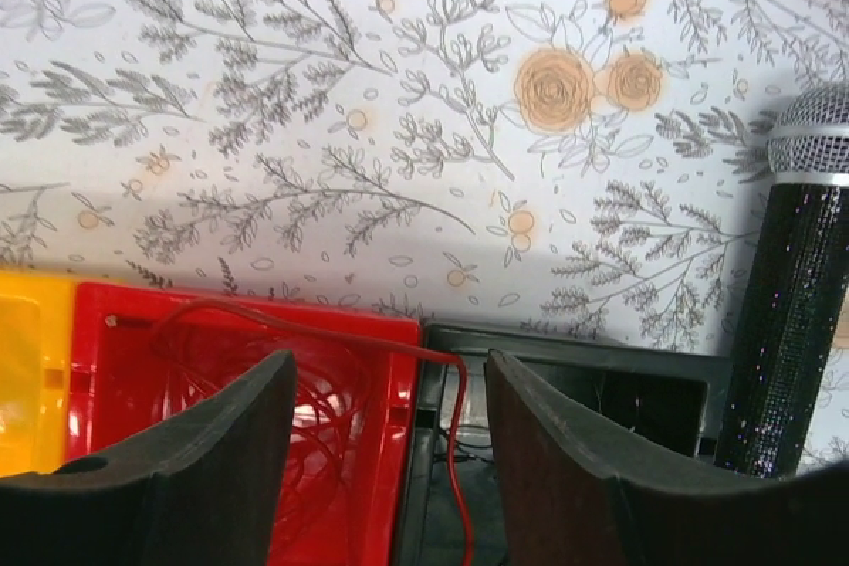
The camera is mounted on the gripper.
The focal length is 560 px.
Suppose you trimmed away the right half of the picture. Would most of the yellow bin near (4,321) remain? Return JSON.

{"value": "yes"}

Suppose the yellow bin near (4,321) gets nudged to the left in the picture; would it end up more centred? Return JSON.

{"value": "no"}

